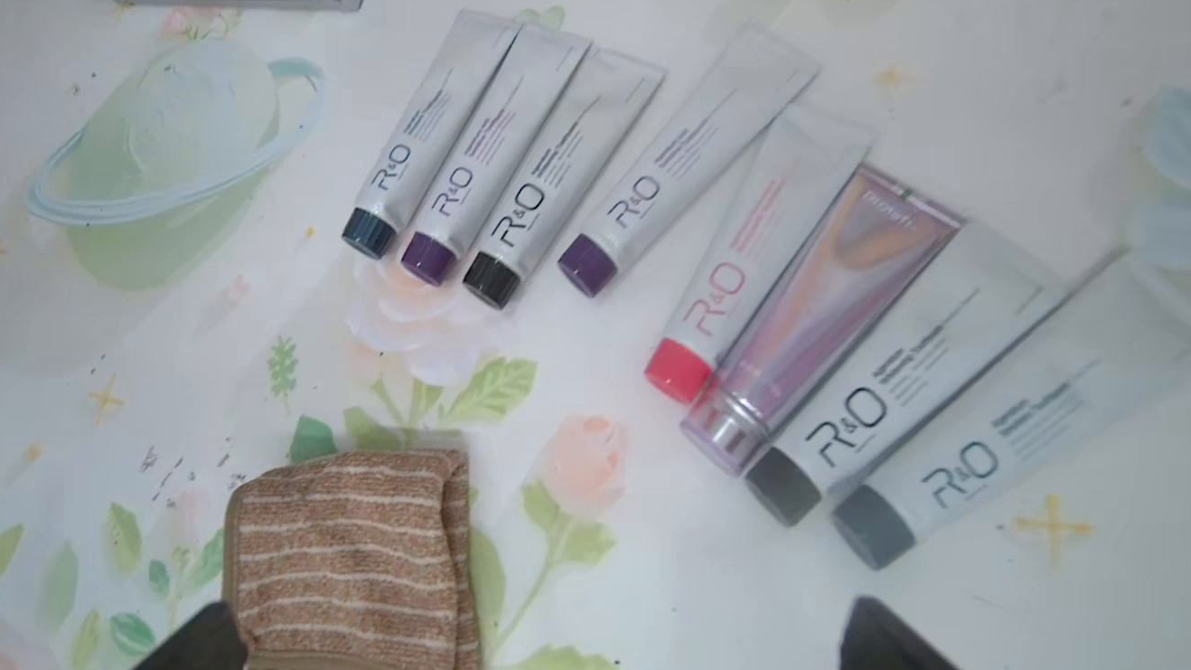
Input: how long is the toothpaste tube
Output: 16.3 cm
Input: How wide should I open the fingers to get around the toothpaste tube?
Output: 4.3 cm
Input: How far does the folded cloth at [354, 577] sit from the toothpaste tube at [520, 220]?
Output: 18.8 cm
Input: Which of the two, the folded cloth or the toothpaste tube, is further from the camera?
Output: the toothpaste tube
